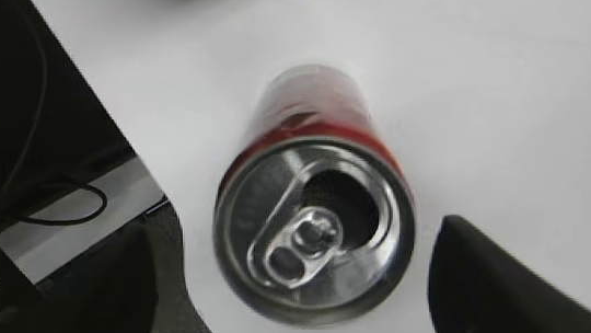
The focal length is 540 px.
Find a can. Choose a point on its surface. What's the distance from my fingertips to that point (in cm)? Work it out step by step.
Where the fingertips would meet: at (296, 264), depth ≈ 12.1 cm
Can: at (314, 215), depth ≈ 14.1 cm
Ahead = object depth - fingertip depth = 14.1 - 12.1 = 2.0 cm
Right of the fingertips ≈ 0.5 cm
Down from the fingertips ≈ -0.9 cm
Distance = √(ahead² + right² + down²) = √(2.0² + 0.5² + (-0.9)²) = 2.2 cm
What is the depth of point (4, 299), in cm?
37.2
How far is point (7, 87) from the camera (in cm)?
41.7
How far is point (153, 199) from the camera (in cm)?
72.3
